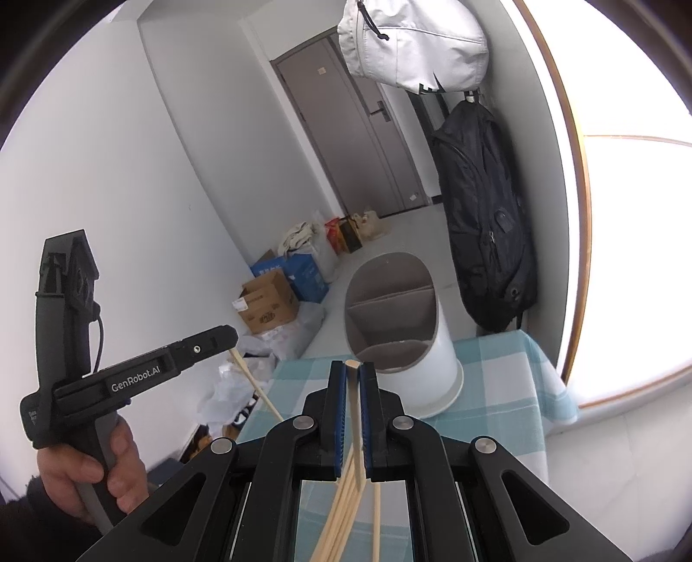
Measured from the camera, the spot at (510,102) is 255 millimetres away.
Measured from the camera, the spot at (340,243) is 2035 millimetres away.
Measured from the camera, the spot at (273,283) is 1181 millimetres away.
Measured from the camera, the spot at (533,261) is 421 millimetres away.
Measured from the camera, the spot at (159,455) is 717 millimetres away.
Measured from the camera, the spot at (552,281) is 344 millimetres away.
